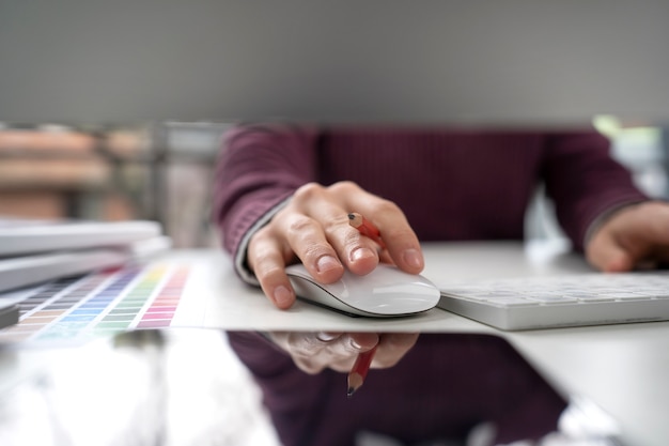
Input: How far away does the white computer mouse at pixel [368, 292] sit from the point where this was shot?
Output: About 43.4 cm.
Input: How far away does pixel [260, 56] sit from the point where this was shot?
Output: About 48.0 cm.
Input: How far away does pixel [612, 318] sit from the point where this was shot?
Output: About 43.5 cm.
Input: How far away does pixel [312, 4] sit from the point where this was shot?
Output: About 47.6 cm.
